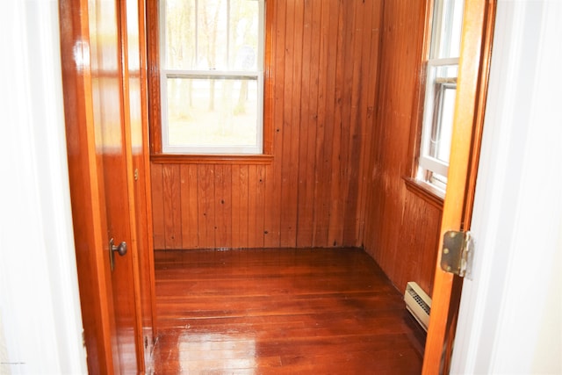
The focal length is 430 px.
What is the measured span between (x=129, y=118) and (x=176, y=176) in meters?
2.27

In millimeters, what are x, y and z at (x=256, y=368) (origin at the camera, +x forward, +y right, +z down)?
(2291, -129, 967)

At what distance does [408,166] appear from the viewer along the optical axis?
304 cm

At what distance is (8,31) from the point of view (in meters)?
0.68

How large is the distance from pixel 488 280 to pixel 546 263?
0.37ft

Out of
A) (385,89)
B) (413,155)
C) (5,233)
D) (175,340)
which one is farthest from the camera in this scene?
(385,89)

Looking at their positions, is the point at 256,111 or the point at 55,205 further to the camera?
the point at 256,111

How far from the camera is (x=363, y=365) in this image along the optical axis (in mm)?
2338

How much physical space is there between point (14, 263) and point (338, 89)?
10.8ft

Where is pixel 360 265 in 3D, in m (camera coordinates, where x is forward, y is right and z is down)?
(3.68, 0.68, 0.67)

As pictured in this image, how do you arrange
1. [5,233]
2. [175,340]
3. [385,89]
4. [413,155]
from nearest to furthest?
[5,233] → [175,340] → [413,155] → [385,89]

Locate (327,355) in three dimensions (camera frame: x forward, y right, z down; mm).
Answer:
(2424, 261, 948)

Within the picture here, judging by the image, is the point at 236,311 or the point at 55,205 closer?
the point at 55,205

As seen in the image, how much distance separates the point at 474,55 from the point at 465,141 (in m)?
0.18

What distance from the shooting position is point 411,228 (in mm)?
2996

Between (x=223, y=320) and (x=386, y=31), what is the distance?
256cm

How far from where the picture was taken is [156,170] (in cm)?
373

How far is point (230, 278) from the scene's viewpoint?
3.36 meters

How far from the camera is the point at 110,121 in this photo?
132cm

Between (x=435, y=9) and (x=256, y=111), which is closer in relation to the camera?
(x=435, y=9)

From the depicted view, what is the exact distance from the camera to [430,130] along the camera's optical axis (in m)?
2.84

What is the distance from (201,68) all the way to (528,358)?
3233 millimetres

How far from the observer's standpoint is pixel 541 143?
800 millimetres
